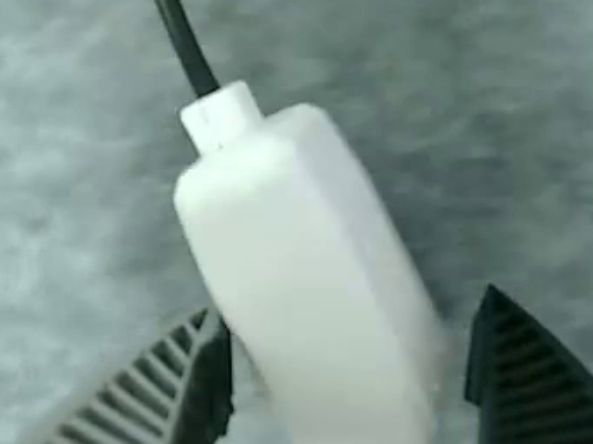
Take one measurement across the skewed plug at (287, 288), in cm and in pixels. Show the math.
Actual size ≈ 2.8 cm
Edges: (226, 319), (396, 234)
Size in the image = √((396 − 226)² + (319 − 234)²) = 190 px
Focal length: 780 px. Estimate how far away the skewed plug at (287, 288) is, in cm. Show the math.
Depth = focal length × actual size ÷ size in the image = 780 × 2.8 ÷ 190 = 11.5 cm
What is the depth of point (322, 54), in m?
0.130
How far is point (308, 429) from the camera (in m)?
0.116
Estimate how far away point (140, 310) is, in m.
0.137
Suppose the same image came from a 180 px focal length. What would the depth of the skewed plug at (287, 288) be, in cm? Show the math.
Depth = focal length × actual size ÷ size in the image = 180 × 2.8 ÷ 190 = 2.7 cm
